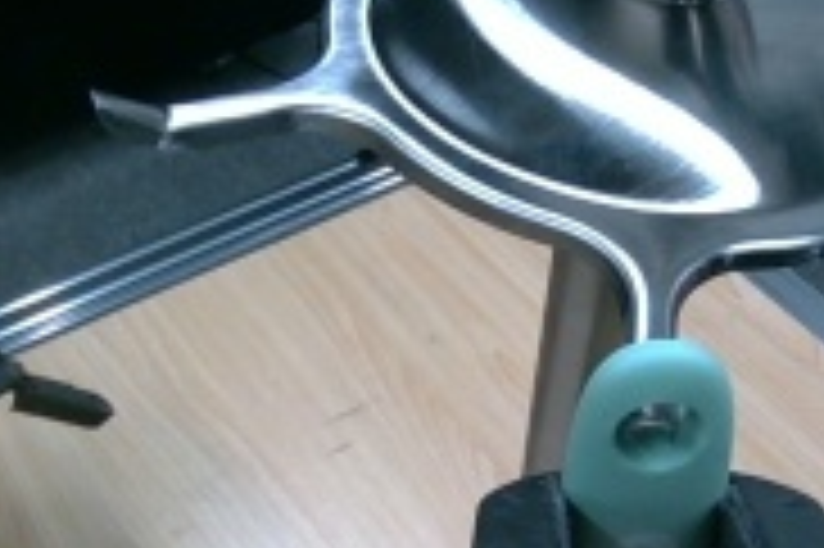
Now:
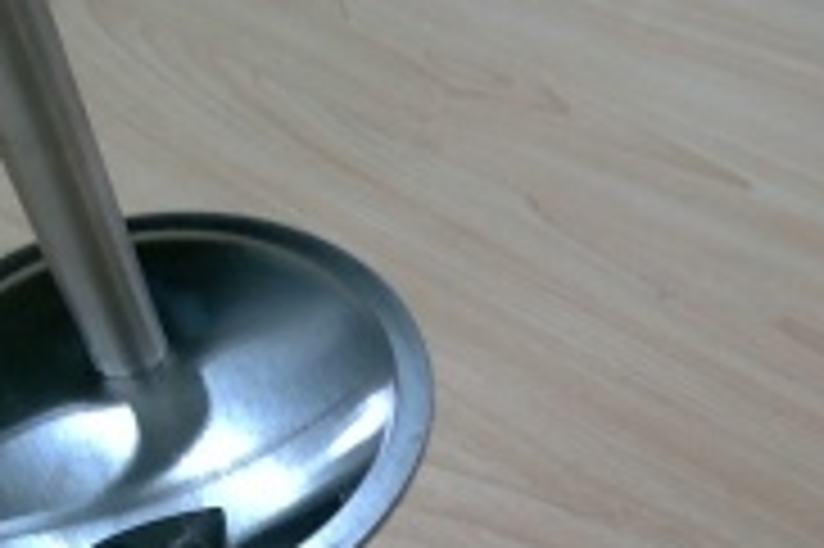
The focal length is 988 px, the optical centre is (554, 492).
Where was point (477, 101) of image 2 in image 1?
out of view
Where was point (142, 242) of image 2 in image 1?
out of view
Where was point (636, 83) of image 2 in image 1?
out of view
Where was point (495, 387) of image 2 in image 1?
out of view
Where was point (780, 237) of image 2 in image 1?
out of view
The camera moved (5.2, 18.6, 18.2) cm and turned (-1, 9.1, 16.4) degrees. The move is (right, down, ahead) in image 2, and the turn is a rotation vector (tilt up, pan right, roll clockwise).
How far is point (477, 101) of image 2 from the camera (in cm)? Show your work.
Same point in image 1: out of view, so can't triangulate
Estimated depth ≈ 34.7 cm
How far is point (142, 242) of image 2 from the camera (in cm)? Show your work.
Same point in image 1: out of view, so can't triangulate
Estimated depth ≈ 28.9 cm
